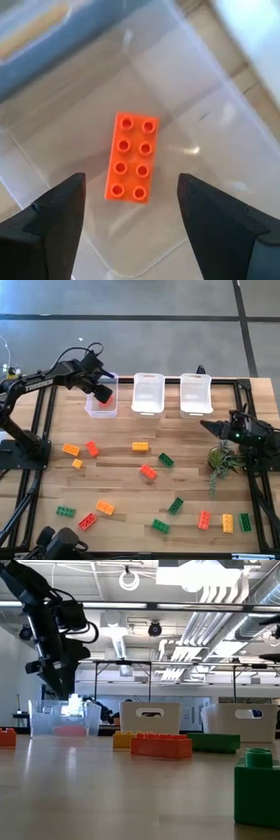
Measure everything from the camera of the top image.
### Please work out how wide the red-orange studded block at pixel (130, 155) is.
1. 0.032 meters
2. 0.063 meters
1

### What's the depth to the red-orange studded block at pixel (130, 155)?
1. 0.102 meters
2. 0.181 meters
2

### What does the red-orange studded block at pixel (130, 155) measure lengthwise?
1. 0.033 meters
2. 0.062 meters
2

